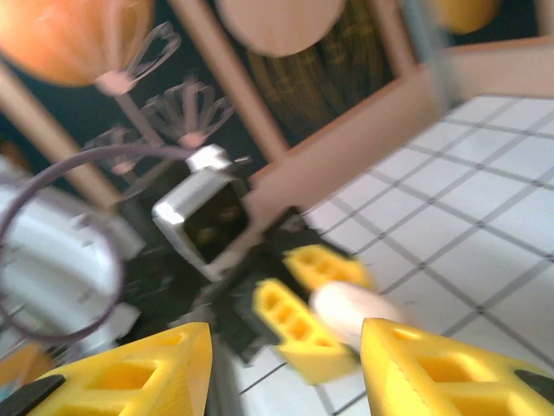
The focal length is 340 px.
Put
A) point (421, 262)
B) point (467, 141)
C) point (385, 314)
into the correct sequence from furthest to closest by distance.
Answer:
point (467, 141) > point (421, 262) > point (385, 314)

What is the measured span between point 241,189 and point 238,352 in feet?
0.353

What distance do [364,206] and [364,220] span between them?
0.133 feet

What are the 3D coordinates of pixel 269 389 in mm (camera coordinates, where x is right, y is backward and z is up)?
(-9, -439, -230)

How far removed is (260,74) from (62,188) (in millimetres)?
448

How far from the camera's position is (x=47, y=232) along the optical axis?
1.050 feet

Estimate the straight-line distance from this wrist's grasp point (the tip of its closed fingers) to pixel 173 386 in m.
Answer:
0.036

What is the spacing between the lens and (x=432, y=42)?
2.444ft

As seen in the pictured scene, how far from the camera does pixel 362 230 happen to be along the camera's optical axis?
1.951 feet

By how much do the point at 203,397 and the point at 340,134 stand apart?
0.751 m

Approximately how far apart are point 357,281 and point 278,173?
0.611 metres

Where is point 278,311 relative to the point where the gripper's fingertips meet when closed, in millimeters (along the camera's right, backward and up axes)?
(-1, -87, -18)

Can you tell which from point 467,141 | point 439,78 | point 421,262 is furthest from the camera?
point 439,78

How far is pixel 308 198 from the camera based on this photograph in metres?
0.815

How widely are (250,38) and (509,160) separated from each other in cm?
50.9

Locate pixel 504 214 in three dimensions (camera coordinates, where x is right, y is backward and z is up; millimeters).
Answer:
(311, -463, -4)

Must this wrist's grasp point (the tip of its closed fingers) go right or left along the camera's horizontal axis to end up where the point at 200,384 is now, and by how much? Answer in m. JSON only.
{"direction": "left", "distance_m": 0.021}

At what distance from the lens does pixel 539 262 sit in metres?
0.385

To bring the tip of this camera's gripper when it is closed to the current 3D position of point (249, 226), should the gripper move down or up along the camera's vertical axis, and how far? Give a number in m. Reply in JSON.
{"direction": "up", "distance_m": 0.025}

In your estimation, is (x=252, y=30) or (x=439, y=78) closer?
(x=252, y=30)

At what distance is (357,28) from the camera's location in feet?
2.337

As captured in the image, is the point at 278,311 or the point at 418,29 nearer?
the point at 278,311

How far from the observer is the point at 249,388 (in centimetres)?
45.7

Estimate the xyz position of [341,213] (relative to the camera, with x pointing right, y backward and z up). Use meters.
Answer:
(0.126, -0.669, -0.004)

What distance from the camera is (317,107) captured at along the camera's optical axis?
29.50 inches

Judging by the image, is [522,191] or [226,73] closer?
[522,191]

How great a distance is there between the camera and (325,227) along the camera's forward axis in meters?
0.658
